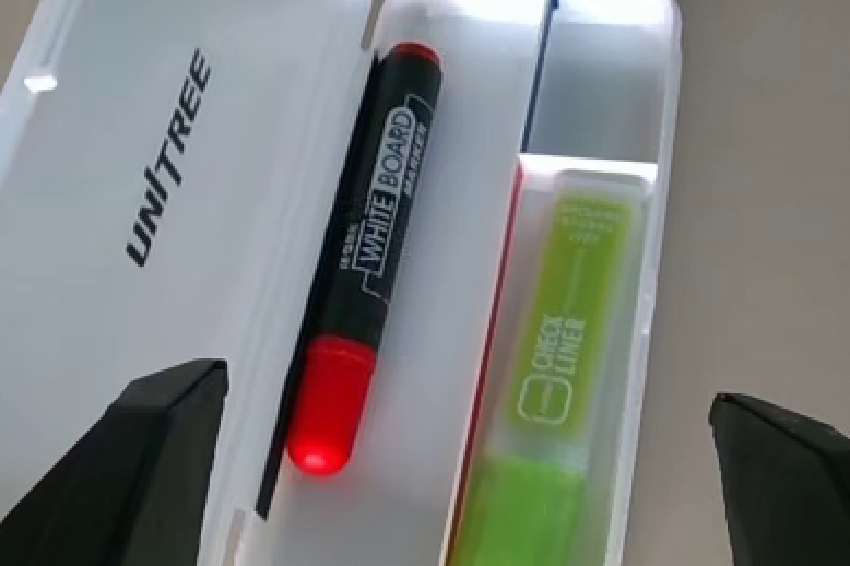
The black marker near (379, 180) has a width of 0.7 inches.
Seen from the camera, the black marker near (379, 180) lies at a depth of 9.2 inches.
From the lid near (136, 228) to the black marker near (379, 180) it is 2.8 inches.
